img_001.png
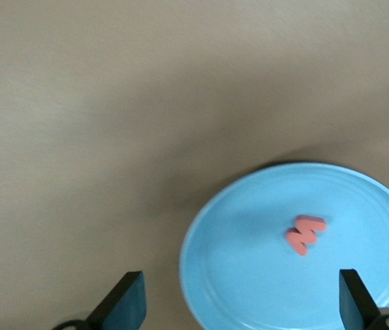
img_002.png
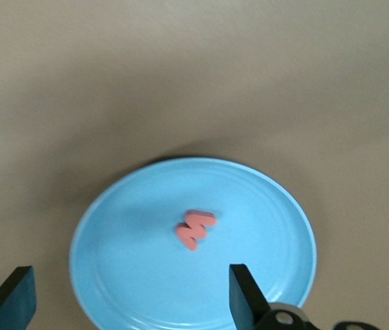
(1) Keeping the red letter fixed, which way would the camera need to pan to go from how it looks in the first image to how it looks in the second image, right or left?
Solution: right
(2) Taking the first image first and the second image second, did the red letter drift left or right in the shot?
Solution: left
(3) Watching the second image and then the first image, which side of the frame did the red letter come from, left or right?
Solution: left
